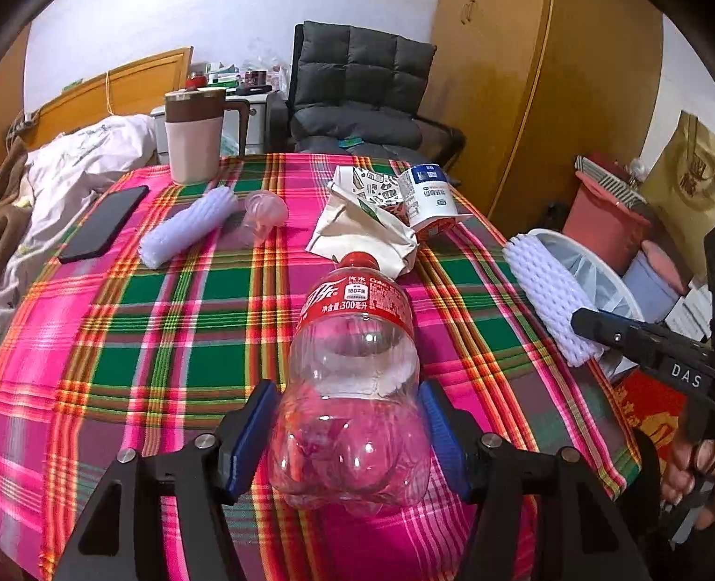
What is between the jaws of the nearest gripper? A clear plastic bottle
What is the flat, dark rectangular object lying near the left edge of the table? A phone
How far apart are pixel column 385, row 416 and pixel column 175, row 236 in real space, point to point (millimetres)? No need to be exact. 217
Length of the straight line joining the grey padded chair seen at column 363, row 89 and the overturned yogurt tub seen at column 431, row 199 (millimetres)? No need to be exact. 721
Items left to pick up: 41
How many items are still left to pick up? There are 41 items left to pick up.
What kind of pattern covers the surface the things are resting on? A colourful plaid pattern
